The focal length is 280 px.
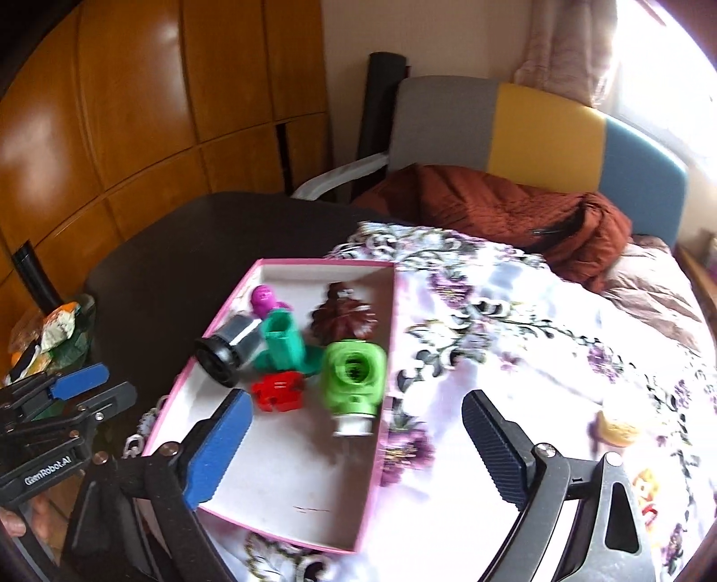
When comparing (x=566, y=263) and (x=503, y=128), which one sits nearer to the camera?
(x=566, y=263)

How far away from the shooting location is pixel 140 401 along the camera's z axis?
0.760 feet

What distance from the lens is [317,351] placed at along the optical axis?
26.5cm

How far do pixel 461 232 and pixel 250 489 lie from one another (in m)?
0.576

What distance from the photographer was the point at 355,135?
4.081ft

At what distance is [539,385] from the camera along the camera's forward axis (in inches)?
8.97

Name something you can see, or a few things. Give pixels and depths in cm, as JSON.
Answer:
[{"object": "black ribbed cylinder", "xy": [224, 354], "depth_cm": 22.1}, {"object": "red puzzle-shaped block", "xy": [278, 390], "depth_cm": 22.6}, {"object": "magenta toy", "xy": [265, 300], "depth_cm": 28.1}]

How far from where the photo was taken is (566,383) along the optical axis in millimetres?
225

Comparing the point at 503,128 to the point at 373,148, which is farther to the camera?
the point at 373,148

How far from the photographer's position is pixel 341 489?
176 millimetres

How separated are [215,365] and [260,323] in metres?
0.062

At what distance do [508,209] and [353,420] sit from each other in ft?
2.122

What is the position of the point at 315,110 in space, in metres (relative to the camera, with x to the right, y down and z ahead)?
(-0.209, -1.028, 1.107)

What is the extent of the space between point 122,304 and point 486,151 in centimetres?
105.0

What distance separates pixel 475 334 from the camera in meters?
0.285

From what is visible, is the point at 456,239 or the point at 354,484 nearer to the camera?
the point at 354,484

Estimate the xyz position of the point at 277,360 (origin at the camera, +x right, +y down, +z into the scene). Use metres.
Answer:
(-0.070, 0.042, 0.235)

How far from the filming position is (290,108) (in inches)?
38.83
